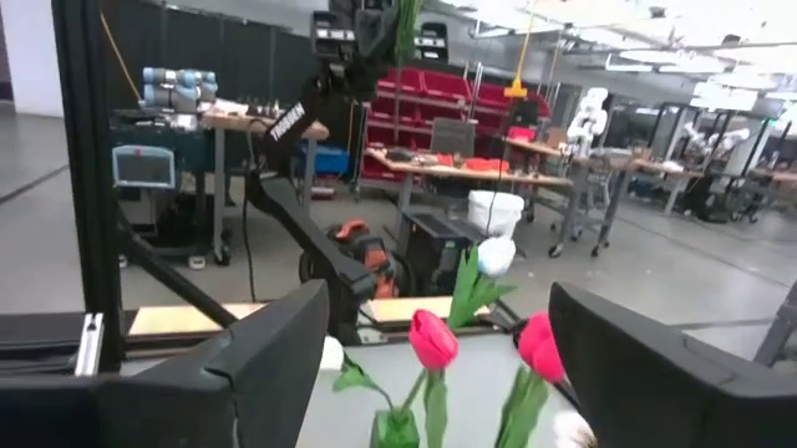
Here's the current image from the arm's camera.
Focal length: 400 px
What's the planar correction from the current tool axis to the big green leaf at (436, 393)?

right by 1.6 cm, down by 17.2 cm

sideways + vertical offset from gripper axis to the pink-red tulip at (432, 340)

right by 1.3 cm, down by 13.0 cm

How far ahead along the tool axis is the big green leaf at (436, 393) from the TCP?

14.5 cm

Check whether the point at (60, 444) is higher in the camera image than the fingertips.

no

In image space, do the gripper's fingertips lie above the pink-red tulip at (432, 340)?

yes

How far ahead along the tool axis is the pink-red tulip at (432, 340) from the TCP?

15.5 cm

